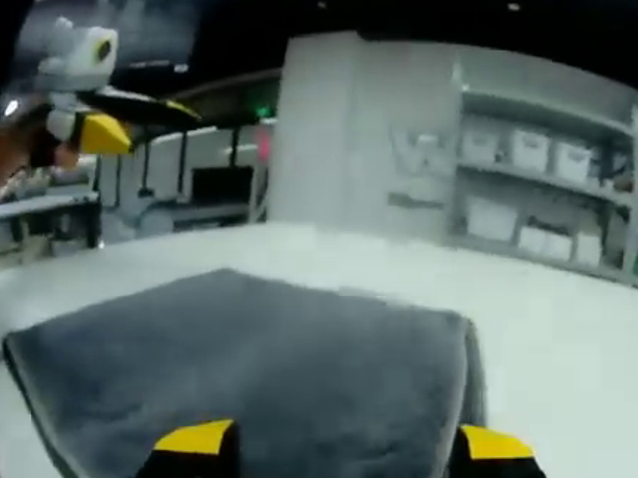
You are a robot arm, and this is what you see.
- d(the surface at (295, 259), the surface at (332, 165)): 92 in.
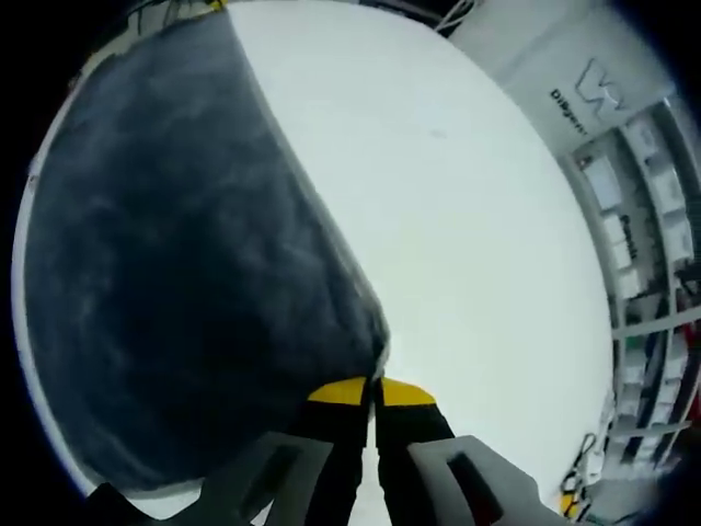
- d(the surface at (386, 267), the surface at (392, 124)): 6 in.
